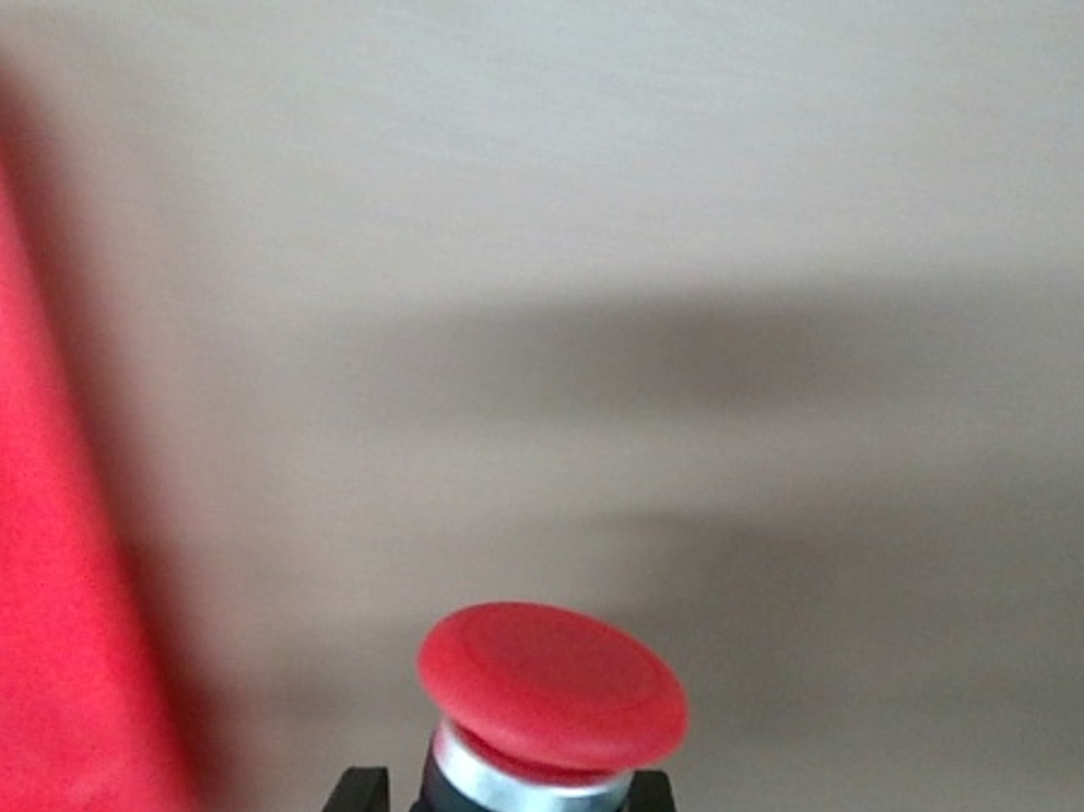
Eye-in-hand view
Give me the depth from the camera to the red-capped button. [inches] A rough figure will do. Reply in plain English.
From the viewpoint of this photo, the red-capped button is 5 in away.

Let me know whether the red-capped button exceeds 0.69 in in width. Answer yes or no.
yes

